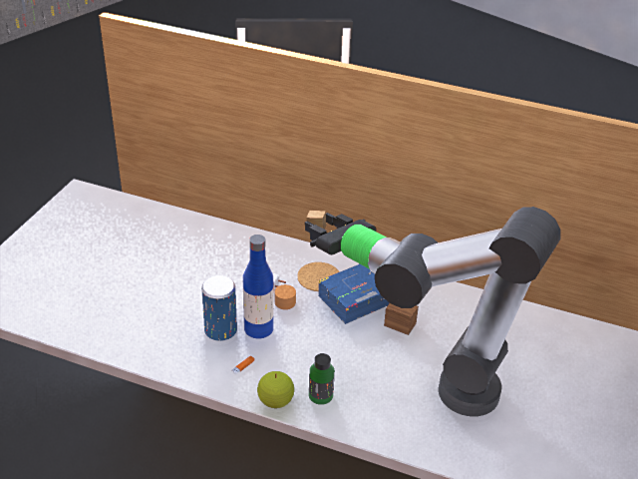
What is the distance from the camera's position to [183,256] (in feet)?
6.50

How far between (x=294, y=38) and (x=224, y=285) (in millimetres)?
1702

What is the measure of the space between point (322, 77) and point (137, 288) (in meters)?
0.63

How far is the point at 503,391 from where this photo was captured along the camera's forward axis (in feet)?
5.56

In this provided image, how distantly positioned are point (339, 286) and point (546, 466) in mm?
549

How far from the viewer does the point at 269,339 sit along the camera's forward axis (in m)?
1.78

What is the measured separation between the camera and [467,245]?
142.9cm

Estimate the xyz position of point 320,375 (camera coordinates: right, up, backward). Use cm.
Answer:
(0.3, -24.7, -161.3)

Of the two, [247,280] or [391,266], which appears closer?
[391,266]

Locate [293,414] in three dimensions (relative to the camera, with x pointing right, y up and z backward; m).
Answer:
(-0.047, -0.322, -1.635)

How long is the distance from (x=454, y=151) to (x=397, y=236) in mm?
298

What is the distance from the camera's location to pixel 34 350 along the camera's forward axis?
9.944 ft

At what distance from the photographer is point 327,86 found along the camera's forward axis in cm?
202.6

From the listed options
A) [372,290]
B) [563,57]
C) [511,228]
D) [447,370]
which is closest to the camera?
[511,228]

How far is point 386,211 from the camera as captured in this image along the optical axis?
2.17m

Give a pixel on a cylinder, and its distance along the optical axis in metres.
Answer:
(285, 296), 1.841 metres

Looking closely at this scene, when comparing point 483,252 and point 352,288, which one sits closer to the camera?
point 483,252

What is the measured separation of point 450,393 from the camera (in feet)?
5.38
